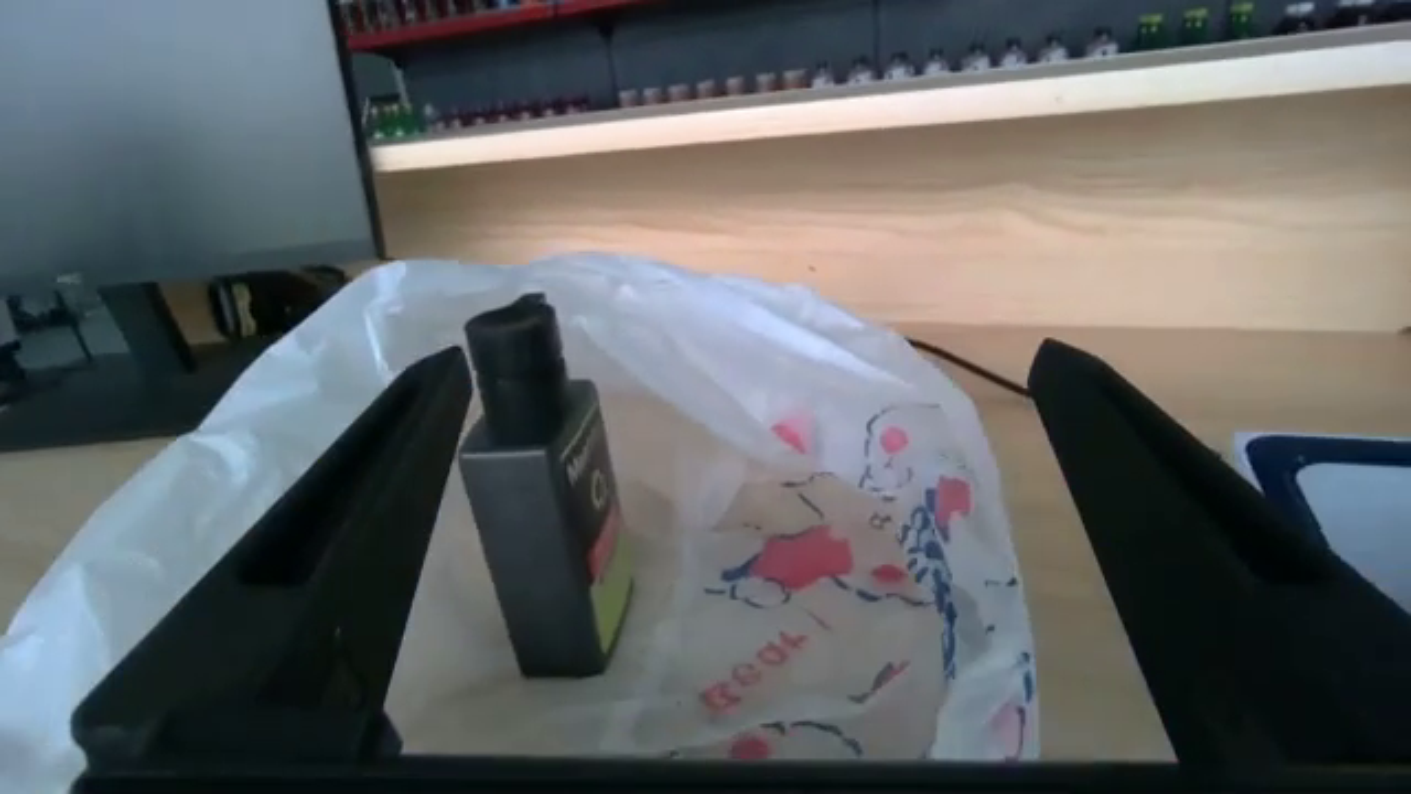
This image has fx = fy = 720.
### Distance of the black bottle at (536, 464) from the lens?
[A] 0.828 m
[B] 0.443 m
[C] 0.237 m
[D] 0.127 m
C

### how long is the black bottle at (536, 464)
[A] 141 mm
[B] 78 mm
A

